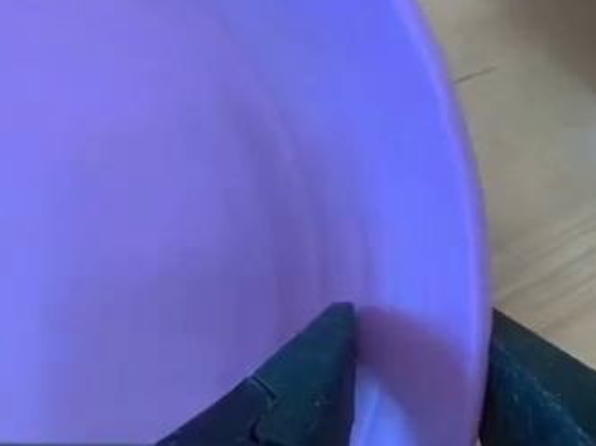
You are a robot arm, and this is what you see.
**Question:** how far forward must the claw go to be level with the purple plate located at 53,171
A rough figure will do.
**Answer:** 1 cm

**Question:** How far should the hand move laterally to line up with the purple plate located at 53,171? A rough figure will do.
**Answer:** 7 cm to the left

